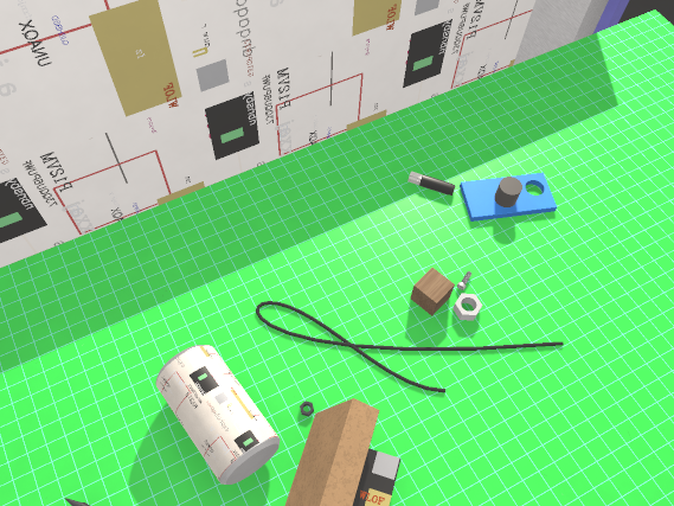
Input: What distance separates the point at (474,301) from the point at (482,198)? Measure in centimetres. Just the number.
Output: 14.2
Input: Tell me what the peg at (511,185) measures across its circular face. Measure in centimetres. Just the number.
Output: 2.6
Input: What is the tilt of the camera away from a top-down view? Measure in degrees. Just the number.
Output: 31
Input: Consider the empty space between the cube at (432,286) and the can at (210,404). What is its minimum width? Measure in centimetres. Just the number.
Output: 20.9
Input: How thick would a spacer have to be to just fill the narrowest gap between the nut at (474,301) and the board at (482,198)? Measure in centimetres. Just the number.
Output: 10.5
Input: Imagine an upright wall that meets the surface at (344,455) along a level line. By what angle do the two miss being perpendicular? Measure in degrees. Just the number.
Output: 23
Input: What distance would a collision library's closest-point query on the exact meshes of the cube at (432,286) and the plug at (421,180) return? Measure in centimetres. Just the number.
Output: 12.1
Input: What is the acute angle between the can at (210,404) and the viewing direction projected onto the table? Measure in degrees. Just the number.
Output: 40
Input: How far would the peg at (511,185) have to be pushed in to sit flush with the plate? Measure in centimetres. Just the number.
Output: 2.5
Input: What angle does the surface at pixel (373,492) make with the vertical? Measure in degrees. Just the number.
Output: 90
